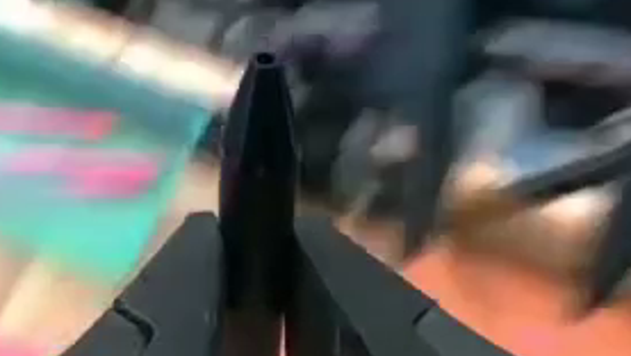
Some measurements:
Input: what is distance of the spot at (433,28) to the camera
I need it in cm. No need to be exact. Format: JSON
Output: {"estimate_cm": 22}
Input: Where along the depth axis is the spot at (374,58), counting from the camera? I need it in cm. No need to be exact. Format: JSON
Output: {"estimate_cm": 24}
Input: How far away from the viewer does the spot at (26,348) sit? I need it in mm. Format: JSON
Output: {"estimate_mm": 438}
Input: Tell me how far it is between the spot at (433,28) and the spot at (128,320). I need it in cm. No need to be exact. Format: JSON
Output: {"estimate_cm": 17}
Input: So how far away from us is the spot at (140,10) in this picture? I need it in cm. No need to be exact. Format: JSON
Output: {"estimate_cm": 260}
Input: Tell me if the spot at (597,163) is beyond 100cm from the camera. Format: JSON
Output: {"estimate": false}
